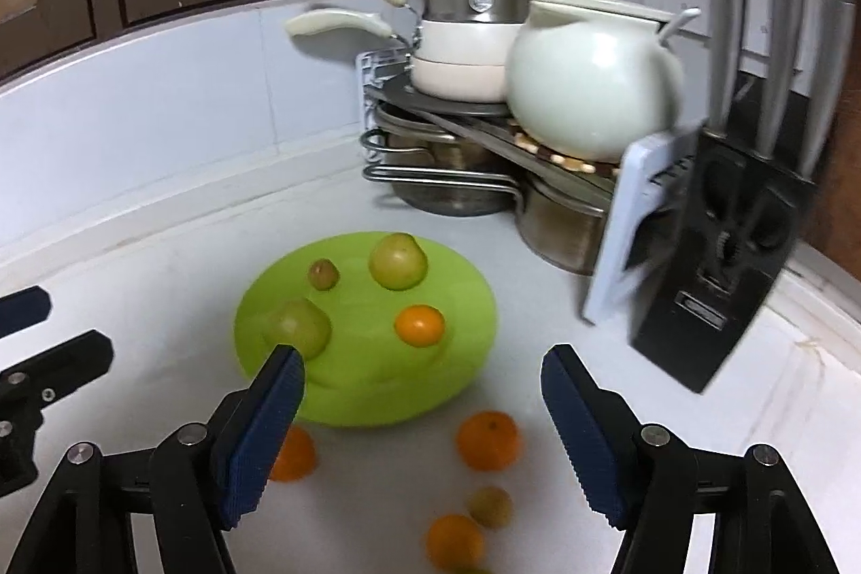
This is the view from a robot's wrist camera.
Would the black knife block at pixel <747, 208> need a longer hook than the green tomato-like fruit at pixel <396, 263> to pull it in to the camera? no
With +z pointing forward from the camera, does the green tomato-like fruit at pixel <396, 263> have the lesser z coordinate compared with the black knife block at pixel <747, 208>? no
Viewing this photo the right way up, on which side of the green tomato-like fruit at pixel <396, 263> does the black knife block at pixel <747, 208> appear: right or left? right
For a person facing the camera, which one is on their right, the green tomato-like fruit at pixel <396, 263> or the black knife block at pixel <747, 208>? the green tomato-like fruit
